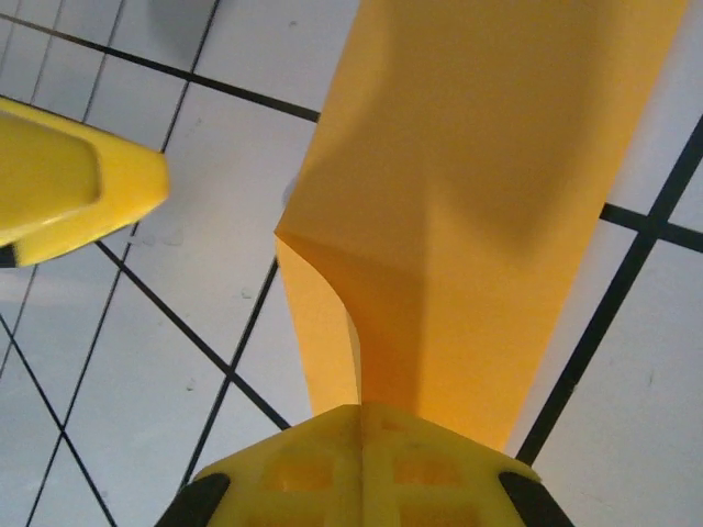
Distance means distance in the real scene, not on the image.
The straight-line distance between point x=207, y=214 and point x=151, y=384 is 8.1cm.
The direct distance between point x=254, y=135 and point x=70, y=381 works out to 17.5cm.
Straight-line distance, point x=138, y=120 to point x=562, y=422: 23.6cm.
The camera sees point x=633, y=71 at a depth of 9.9cm.
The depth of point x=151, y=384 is 19.3cm.
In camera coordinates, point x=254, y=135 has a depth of 17.4cm.
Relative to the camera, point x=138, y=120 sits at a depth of 22.9cm.
